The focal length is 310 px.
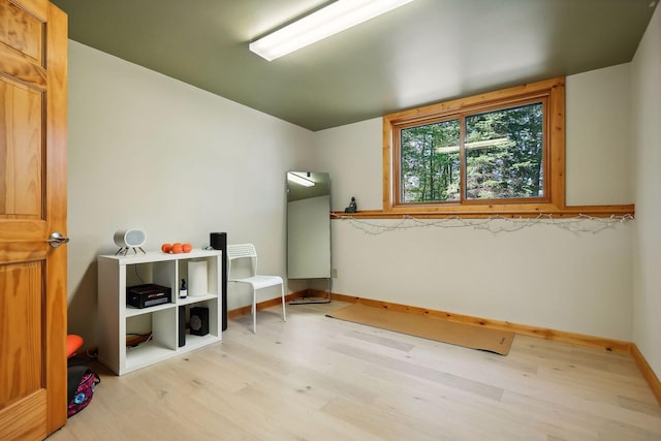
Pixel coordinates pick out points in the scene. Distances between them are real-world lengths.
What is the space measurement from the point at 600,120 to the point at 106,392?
4178 millimetres

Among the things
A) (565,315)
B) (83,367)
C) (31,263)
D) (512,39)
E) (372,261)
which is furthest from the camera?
(372,261)

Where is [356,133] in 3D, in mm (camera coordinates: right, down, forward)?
(347, -1143, 4125)

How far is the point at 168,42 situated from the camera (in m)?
2.29

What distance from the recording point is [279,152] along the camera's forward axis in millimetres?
3984

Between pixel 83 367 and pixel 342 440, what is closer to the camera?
pixel 342 440

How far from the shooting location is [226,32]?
2160 millimetres

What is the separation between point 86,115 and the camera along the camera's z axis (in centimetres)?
236

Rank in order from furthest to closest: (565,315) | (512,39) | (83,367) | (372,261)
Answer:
1. (372,261)
2. (565,315)
3. (512,39)
4. (83,367)

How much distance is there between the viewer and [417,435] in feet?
5.01

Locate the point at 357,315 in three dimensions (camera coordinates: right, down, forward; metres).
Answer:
(0.31, 1.07, 3.51)

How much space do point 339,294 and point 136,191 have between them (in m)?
2.65

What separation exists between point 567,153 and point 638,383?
6.01 feet

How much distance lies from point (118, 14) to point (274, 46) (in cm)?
99

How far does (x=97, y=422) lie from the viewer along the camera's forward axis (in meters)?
1.61

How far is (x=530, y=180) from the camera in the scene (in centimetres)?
305

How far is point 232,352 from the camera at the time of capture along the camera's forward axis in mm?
2500

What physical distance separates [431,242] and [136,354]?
2909 mm

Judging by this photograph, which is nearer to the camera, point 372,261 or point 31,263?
point 31,263

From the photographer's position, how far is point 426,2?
1.85 metres

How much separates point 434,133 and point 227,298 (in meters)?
2.99

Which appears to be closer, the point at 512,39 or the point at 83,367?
the point at 83,367

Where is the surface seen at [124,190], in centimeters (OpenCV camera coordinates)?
(-169, -25, 256)
